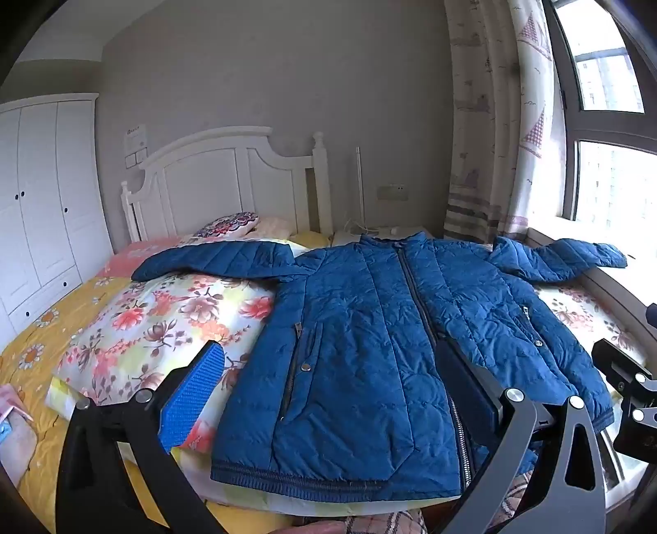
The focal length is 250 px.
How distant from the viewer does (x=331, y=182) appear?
134.8 centimetres

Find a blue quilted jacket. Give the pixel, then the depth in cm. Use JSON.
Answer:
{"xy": [370, 337], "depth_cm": 35.1}

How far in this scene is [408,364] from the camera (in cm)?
29.9

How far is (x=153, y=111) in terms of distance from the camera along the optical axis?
118.7 centimetres

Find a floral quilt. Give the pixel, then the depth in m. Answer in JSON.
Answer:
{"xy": [164, 321], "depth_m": 0.382}

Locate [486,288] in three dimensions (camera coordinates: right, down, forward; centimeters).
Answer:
(30.6, 3.3, 42.9)

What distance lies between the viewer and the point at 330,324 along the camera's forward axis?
1.300 feet

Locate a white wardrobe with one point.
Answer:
[41, 206]

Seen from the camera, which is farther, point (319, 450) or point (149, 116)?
point (149, 116)

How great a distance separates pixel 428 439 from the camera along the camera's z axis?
0.641ft

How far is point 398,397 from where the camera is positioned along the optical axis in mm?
249

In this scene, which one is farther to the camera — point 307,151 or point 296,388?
point 307,151

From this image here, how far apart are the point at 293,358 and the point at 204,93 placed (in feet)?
5.42

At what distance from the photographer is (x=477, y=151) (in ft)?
2.98

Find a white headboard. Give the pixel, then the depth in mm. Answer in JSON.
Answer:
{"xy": [230, 177], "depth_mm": 1342}

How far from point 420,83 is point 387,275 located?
48.18 inches

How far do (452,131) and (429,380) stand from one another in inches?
55.19

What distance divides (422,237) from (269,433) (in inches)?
24.72

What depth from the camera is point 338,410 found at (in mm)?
243

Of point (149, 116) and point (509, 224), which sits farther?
point (149, 116)

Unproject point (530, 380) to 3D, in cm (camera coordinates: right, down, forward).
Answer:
(24.5, 13.3, 21.5)
